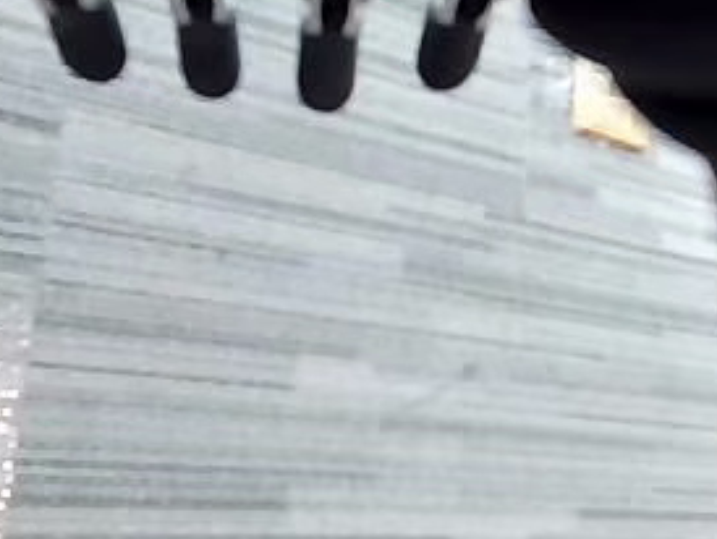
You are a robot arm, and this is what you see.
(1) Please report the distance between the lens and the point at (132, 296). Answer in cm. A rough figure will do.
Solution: 65 centimeters
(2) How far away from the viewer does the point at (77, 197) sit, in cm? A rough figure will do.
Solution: 64 centimeters
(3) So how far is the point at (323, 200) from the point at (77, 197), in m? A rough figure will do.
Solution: 0.23 meters
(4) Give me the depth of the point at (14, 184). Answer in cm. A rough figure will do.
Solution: 62 centimeters
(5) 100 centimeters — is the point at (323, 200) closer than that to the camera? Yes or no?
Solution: yes
